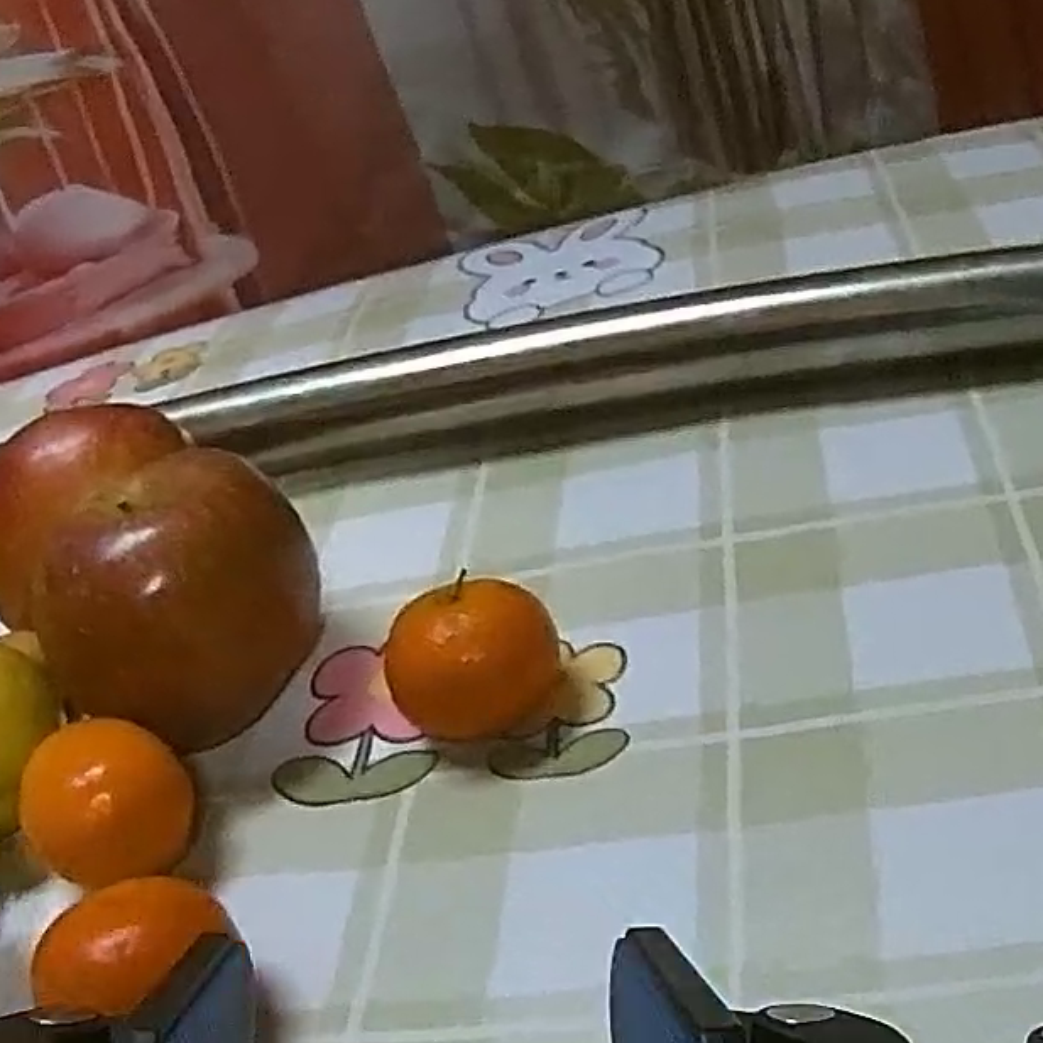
### Hey, how wide's the tangerine at (474,649) in millimetres? Just the number.
36

